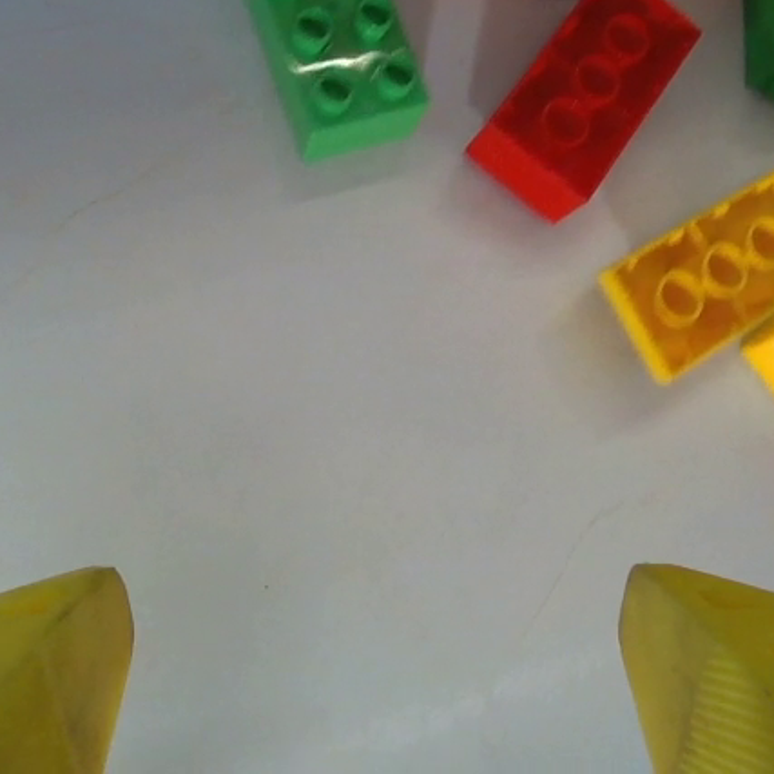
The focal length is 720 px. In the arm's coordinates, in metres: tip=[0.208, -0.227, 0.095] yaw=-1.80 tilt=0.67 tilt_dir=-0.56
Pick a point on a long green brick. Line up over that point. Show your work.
Long green brick: pixel (328, 24)
Spot straight below the gripper: (292, 542)
Offset right in the picture ≈ 0.005 m
Offset up in the picture ≈ 0.119 m
Picture right, in the arm's axes = (cos(yaw), sin(yaw)) = (cos(-1.80), sin(-1.80)) = (-0.227, -0.974)
Picture up, in the arm's axes = (-sin(yaw), cos(yaw)) = (0.974, -0.227)
Move = offset right × picture right + offset up × picture up = 0.005 × (-0.227, -0.974) + 0.119 × (0.974, -0.227) = (0.115, -0.032) m
Target = tip + move = (0.208, -0.227) + (0.115, -0.032) = (0.323, -0.259) m
Length of the move = √(0.115² + (-0.032)²) = 0.119 m
Lined up before moving (within 0.02 m)? 0.119 ≥ 0.02, so no
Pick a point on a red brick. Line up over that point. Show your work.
Red brick: pixel (586, 86)
Spot straight below the gripper: (292, 542)
Offset right in the picture ≈ 0.072 m
Offset up in the picture ≈ 0.112 m
Picture right, in the arm's axes = (cos(yaw), sin(yaw)) = (cos(-1.80), sin(-1.80)) = (-0.227, -0.974)
Picture up, in the arm's axes = (-sin(yaw), cos(yaw)) = (0.974, -0.227)
Move = offset right × picture right + offset up × picture up = 0.072 × (-0.227, -0.974) + 0.112 × (0.974, -0.227) = (0.093, -0.096) m
Target = tip + move = (0.208, -0.227) + (0.093, -0.096) = (0.301, -0.323) m
Length of the move = √(0.093² + (-0.096)²) = 0.134 m
Lined up before moving (within 0.02 m)? 0.134 ≥ 0.02, so no
